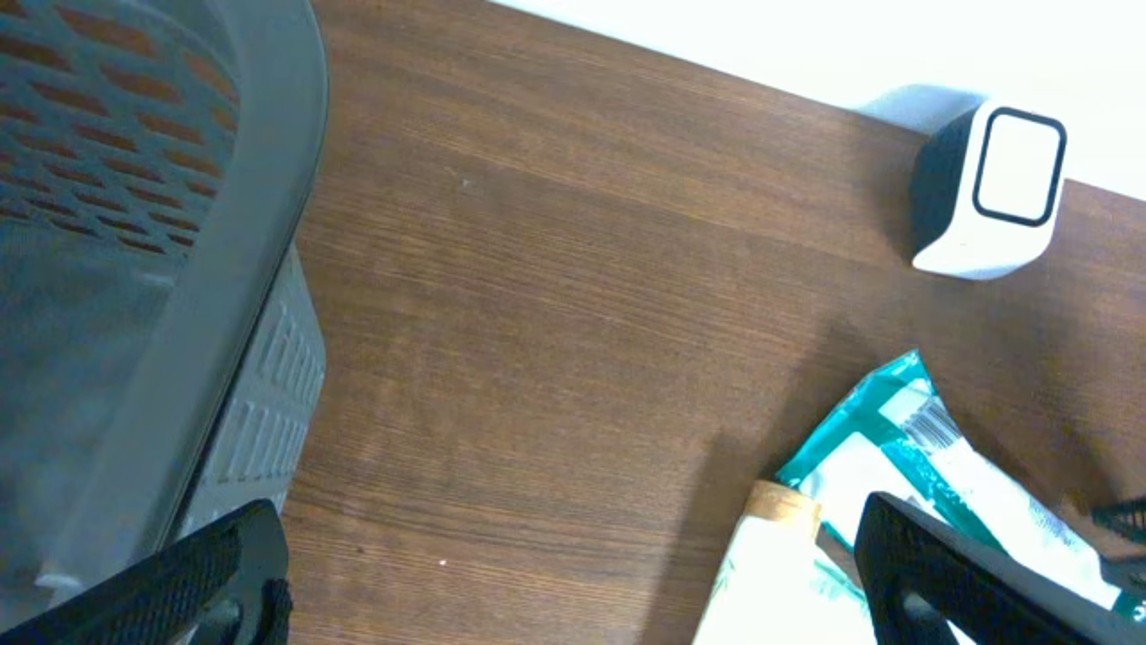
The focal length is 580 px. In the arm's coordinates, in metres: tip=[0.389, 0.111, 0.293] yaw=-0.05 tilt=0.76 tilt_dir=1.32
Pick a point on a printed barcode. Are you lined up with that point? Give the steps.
Printed barcode: pixel (933, 430)
Where the gripper would land if lowered straight down: (486, 503)
Error right in the image: about 0.314 m
Error up in the image: about 0.051 m
Image right, in the arm's axes = (cos(yaw), sin(yaw)) = (cos(-0.05), sin(-0.05)) = (0.999, -0.050)
Image up, in the arm's axes = (-sin(yaw), cos(yaw)) = (0.050, 0.999)
Move = error right * image right + error up * image up = 0.314 * (0.999, -0.050) + 0.051 * (0.050, 0.999) = (0.316, 0.035) m
New position = tip + move = (0.389, 0.111) + (0.316, 0.035) = (0.705, 0.146) m
Distance to move = sqrt(0.316^2 + 0.035^2) = 0.318 m
Lined up (within 0.02 m)? 0.318 >= 0.02, so no
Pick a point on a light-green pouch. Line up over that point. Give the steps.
Light-green pouch: pixel (889, 447)
Where the gripper would land if lowered straight down: (486, 503)
Error right in the image: about 0.278 m
Error up in the image: about 0.039 m
Image right, in the arm's axes = (cos(yaw), sin(yaw)) = (cos(-0.05), sin(-0.05)) = (0.999, -0.050)
Image up, in the arm's axes = (-sin(yaw), cos(yaw)) = (0.050, 0.999)
Move = error right * image right + error up * image up = 0.278 * (0.999, -0.050) + 0.039 * (0.050, 0.999) = (0.280, 0.025) m
New position = tip + move = (0.389, 0.111) + (0.280, 0.025) = (0.669, 0.136) m
Distance to move = sqrt(0.280^2 + 0.025^2) = 0.281 m
Lined up already (within 0.02 m)? 0.281 >= 0.02, so no
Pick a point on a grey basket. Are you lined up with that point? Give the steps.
Grey basket: pixel (165, 92)
Where the gripper would land if lowered straight down: (486, 503)
Error right in the image: about -0.130 m
Error up in the image: about 0.140 m
Image right, in the arm's axes = (cos(yaw), sin(yaw)) = (cos(-0.05), sin(-0.05)) = (0.999, -0.050)
Image up, in the arm's axes = (-sin(yaw), cos(yaw)) = (0.050, 0.999)
Move = error right * image right + error up * image up = -0.130 * (0.999, -0.050) + 0.140 * (0.050, 0.999) = (-0.123, 0.146) m
New position = tip + move = (0.389, 0.111) + (-0.123, 0.146) = (0.266, 0.257) m
Distance to move = sqrt((-0.123)^2 + 0.146^2) = 0.191 m
Lined up (within 0.02 m)? 0.191 >= 0.02, so no
